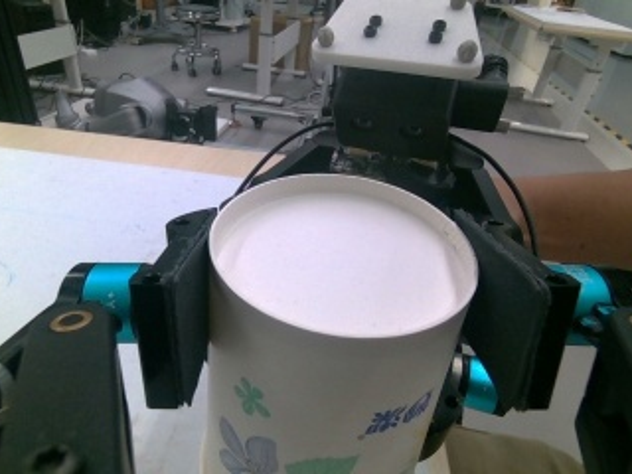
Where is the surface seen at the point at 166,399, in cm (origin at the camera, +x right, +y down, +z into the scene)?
(-2.7, 2.9, 7.5)

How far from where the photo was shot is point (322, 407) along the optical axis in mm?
69

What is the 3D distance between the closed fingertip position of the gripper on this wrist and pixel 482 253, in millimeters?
39

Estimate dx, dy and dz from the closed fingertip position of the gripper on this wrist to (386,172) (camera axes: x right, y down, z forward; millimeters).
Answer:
(24, -33, 57)

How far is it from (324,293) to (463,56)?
0.093m

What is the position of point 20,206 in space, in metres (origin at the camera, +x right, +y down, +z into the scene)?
(-0.283, -0.029, 0.394)

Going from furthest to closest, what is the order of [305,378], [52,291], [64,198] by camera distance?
[64,198] → [52,291] → [305,378]

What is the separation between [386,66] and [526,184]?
169 mm

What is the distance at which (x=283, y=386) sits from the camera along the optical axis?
6.9cm

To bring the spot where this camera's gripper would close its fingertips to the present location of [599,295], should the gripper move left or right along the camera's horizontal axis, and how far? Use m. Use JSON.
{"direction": "right", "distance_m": 0.048}

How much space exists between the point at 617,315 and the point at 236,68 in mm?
3464

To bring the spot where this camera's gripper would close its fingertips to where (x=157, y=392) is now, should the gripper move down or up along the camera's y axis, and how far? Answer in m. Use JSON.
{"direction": "down", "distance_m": 0.020}

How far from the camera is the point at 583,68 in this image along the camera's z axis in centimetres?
264.6

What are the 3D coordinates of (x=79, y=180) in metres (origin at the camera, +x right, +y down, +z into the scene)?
(-0.253, -0.060, 0.445)

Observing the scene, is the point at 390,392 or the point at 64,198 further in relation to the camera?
the point at 64,198

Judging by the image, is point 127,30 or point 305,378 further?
point 127,30

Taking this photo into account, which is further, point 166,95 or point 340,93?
point 166,95

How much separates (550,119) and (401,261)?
3.392m

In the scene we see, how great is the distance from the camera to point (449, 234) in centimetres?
9.2

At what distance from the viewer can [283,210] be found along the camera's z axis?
0.093 metres

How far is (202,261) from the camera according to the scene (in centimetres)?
8.2

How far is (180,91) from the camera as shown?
261.3 cm

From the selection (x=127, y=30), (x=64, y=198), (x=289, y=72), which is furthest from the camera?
(x=127, y=30)

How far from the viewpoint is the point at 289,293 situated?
0.242ft

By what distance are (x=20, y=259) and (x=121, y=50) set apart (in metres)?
3.557

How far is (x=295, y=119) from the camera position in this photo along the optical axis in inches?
93.57

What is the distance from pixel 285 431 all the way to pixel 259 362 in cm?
1.3
